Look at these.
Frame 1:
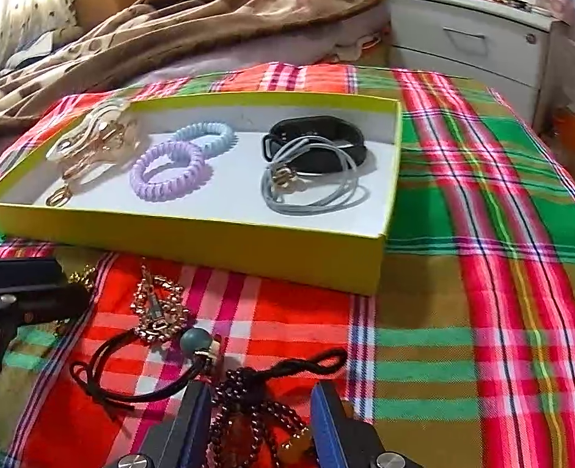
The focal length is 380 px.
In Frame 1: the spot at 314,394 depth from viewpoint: 107mm.
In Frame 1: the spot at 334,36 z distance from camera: 774mm.
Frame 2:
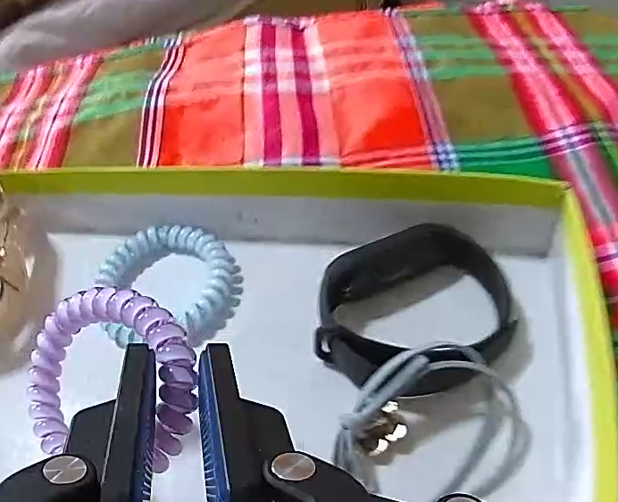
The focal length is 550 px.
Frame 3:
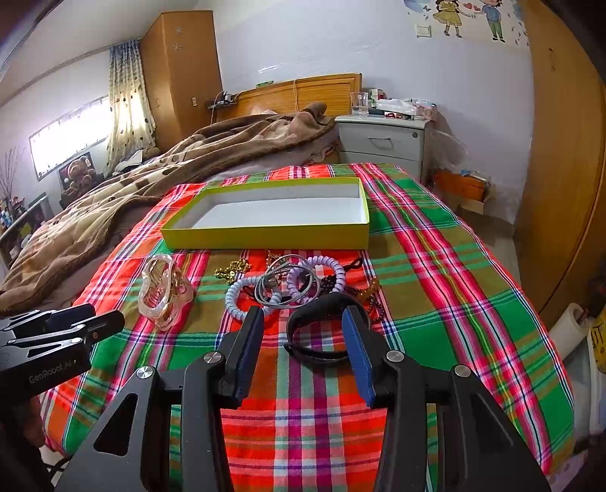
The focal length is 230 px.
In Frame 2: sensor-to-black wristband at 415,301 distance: 187mm.
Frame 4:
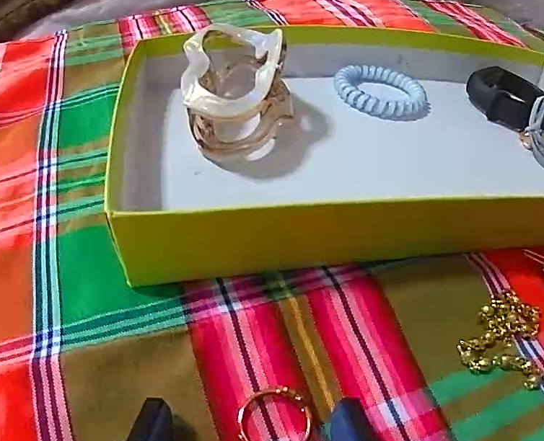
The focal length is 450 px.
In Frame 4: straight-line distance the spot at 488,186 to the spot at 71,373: 191mm.
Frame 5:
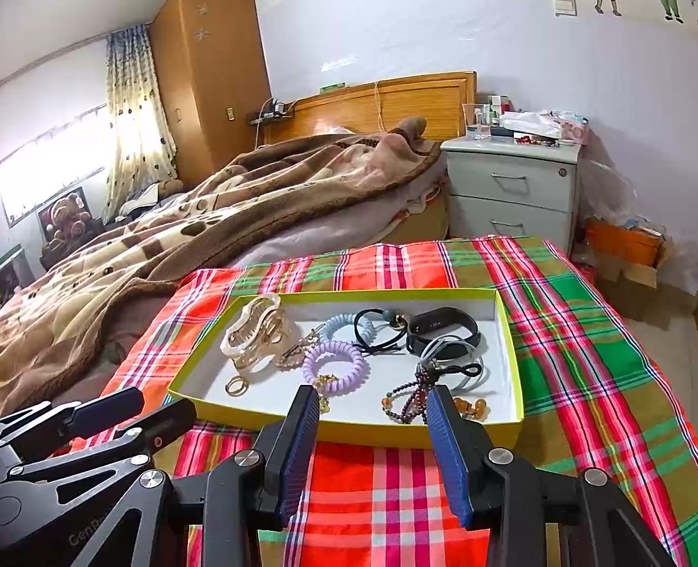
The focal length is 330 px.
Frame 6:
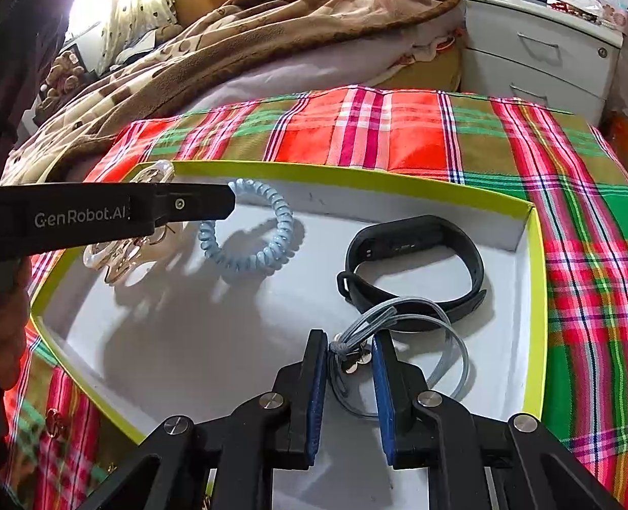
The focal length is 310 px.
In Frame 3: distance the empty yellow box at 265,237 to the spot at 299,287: 80mm.
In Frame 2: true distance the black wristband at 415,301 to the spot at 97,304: 106mm.
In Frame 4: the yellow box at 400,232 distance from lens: 144mm.
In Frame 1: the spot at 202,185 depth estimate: 232mm.
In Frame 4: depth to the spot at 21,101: 236mm.
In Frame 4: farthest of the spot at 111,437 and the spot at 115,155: The spot at 115,155.
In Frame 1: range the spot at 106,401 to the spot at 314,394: 86mm.
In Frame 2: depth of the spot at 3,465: 153mm.
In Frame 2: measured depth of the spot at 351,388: 168mm.
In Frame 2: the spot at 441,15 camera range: 304mm.
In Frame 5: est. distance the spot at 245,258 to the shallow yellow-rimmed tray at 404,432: 532mm.
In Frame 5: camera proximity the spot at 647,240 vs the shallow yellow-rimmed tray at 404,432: The shallow yellow-rimmed tray at 404,432.
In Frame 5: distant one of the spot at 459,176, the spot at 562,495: The spot at 459,176.
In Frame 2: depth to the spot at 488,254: 176mm.
